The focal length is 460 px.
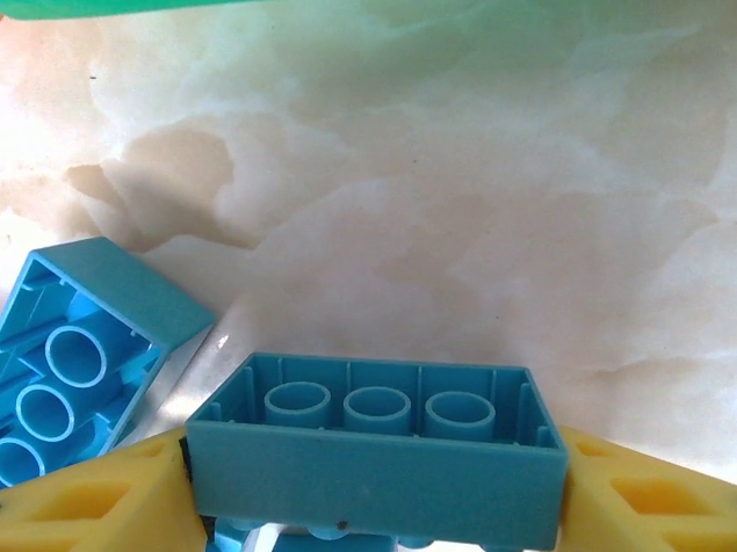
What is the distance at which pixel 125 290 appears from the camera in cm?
9.0

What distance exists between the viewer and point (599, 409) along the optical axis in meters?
0.10

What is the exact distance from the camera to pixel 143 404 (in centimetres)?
11.1

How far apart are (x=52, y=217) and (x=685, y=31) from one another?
13.7 cm

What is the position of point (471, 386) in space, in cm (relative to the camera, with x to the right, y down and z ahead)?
(2.1, 2.2, 9.2)

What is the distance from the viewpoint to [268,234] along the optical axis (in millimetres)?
101

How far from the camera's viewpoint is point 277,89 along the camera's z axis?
0.09 metres

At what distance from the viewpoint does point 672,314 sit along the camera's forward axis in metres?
0.09

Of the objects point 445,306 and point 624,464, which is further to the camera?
point 445,306

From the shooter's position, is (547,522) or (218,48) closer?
(547,522)

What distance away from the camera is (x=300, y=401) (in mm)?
88

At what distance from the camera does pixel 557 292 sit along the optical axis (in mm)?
95

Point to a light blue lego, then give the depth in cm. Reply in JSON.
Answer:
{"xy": [375, 462], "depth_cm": 7.1}

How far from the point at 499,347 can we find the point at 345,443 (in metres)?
0.04

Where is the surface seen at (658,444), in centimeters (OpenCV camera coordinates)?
(6.5, 3.8, 10.0)

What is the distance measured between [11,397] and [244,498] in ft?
0.21

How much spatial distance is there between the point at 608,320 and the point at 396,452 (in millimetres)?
56
